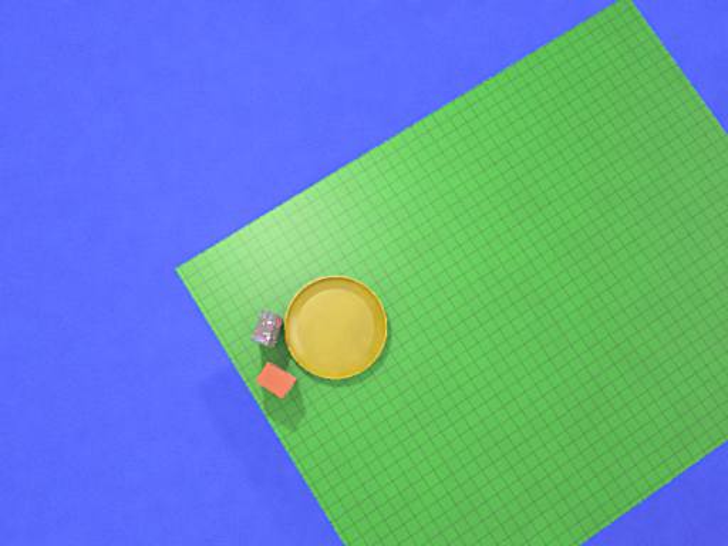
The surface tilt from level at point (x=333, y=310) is 0°.
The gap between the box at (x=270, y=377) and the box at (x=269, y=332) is 2.4 cm.
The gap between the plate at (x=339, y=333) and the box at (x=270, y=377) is 2.1 cm.
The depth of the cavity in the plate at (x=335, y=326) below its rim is 2.0 cm.
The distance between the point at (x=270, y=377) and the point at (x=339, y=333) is 14.7 cm.
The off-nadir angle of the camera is 8°.
